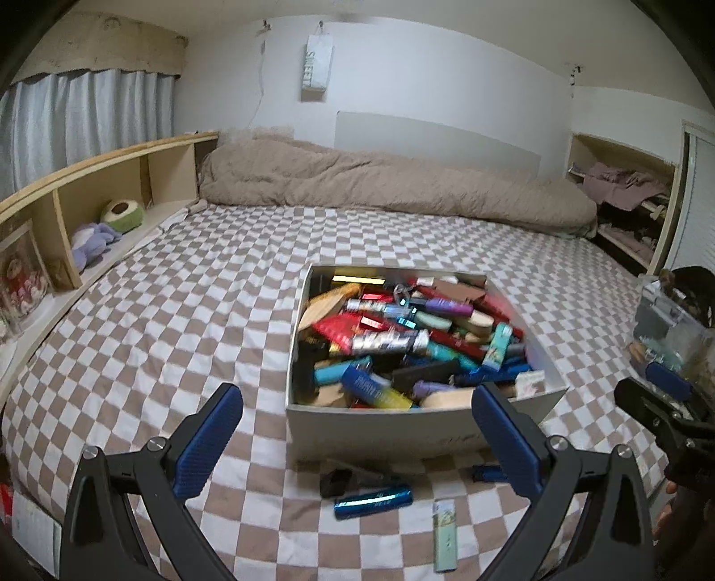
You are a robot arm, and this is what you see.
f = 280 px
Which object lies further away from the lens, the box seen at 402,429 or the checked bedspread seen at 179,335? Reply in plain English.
Comparing the box seen at 402,429 with the checked bedspread seen at 179,335, the object at greater depth is the checked bedspread.

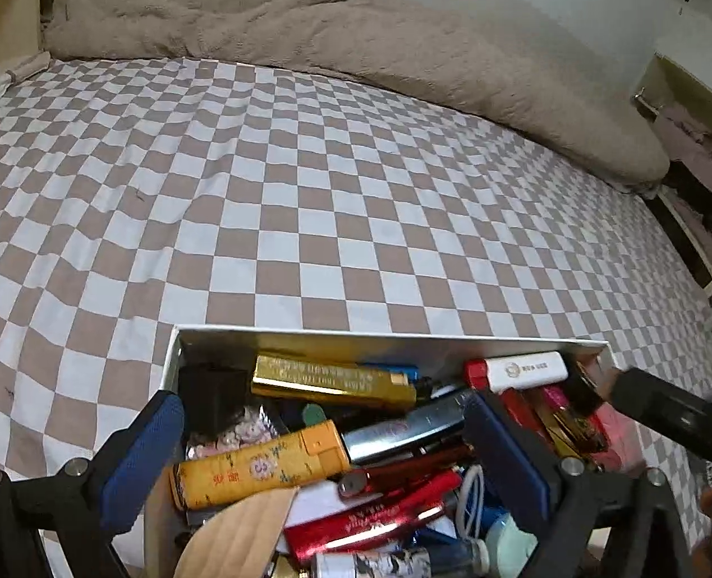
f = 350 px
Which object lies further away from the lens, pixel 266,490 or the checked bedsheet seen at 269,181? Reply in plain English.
Comparing pixel 266,490 with the checked bedsheet seen at 269,181, the object at greater depth is the checked bedsheet seen at 269,181.

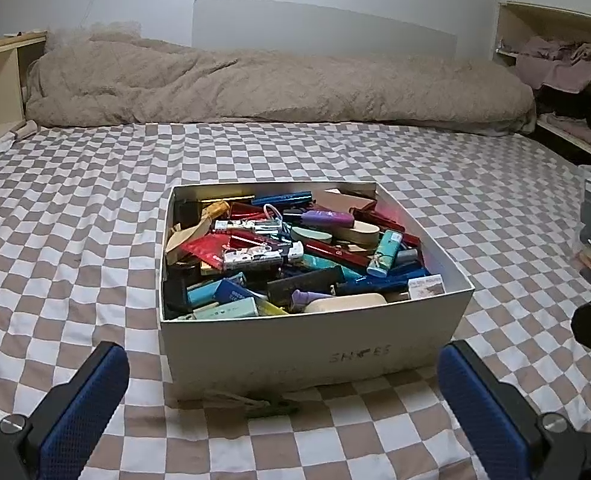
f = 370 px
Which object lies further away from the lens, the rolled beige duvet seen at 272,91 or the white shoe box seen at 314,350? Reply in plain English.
Comparing the rolled beige duvet seen at 272,91 with the white shoe box seen at 314,350, the object at greater depth is the rolled beige duvet.

